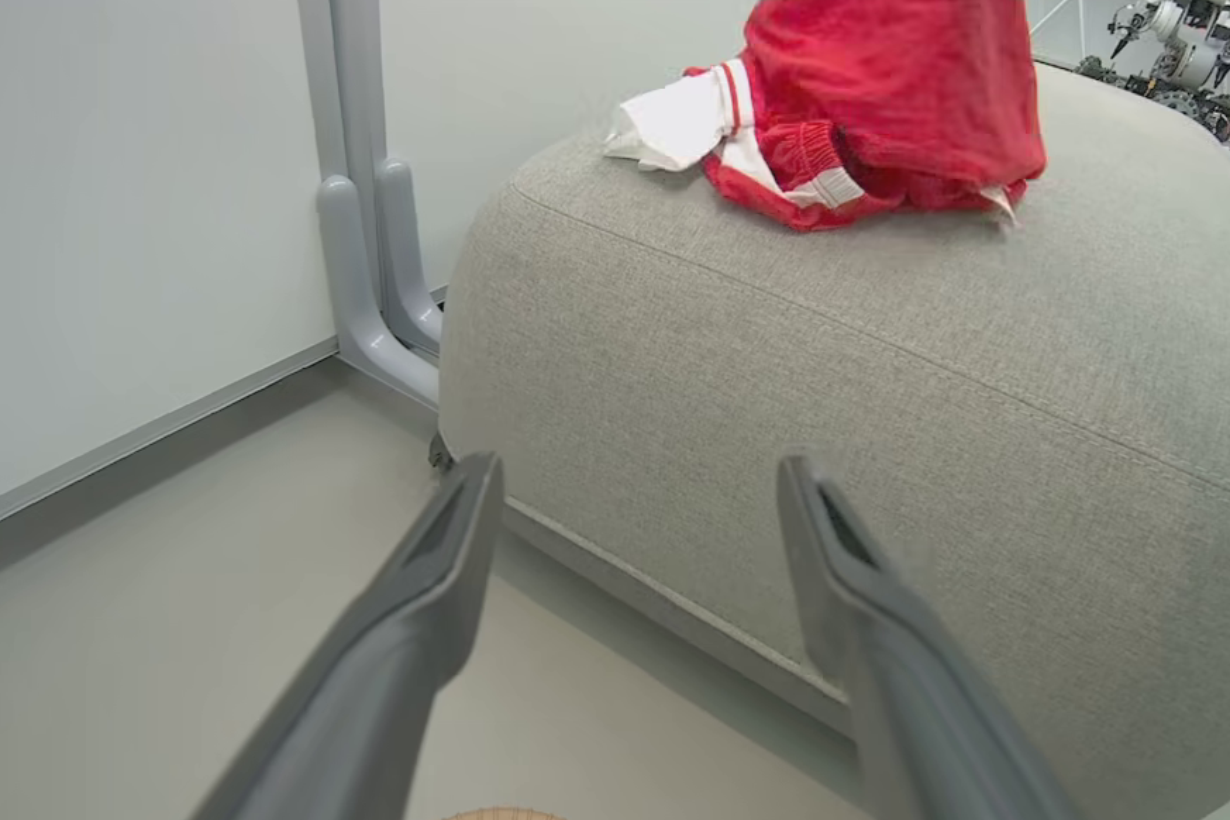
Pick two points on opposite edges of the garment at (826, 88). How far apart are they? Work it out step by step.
Physical size ~ 21.8 cm
Edges: (620, 109), (1033, 69)
Apparent size = sqrt((1033 - 620)**2 + (109 - 69)**2) = 415 px
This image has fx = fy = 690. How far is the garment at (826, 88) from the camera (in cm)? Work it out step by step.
Distance from the camera = focal length * physical size / apparent size = 690 * 21.8 / 415 = 36.2 cm
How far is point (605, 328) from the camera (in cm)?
39.2
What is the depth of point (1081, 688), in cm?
33.0
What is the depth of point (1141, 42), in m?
2.699
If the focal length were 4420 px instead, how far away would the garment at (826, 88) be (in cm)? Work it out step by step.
Distance from the camera = focal length * physical size / apparent size = 4420 * 21.8 / 415 = 232.2 cm
